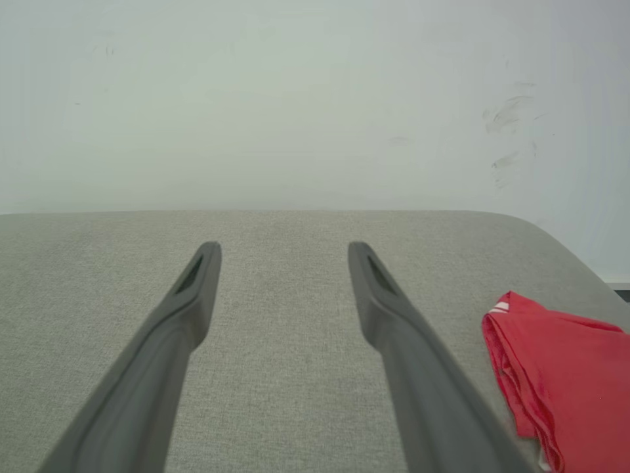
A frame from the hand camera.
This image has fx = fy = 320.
[request] Roughly how far is the point at (588, 448) from the garment at pixel (589, 368) in the actual scene? Roughly is fine. Use a full sentence.
[reply] The vector from the point at (588, 448) to the garment at pixel (589, 368) has a length of 0.07 metres.
[request] Check whether the distance from the camera to the garment at pixel (589, 368) is below 0.55 metres.
[reply] Yes
[request] Which one's nearer, the point at (253, 104) or the point at (156, 282)? Use a full sentence.
[reply] Of the point at (253, 104) and the point at (156, 282), the camera is closer to the point at (156, 282).
[request] What's the distance from my viewpoint to the point at (509, 163)? Roughly is fine. Use a full sentence.
[reply] In camera coordinates, the point at (509, 163) has a depth of 0.66 metres.
[request] Compute the depth of the point at (288, 67) in camera coordinates. Roughly is fine. Use a full sentence.
[reply] Seen from the camera, the point at (288, 67) lies at a depth of 0.57 metres.
[request] How far from the point at (253, 104) is the point at (272, 98)? Roughly is fine. Use a full sentence.
[reply] The direct distance between the point at (272, 98) and the point at (253, 104) works out to 0.04 metres.
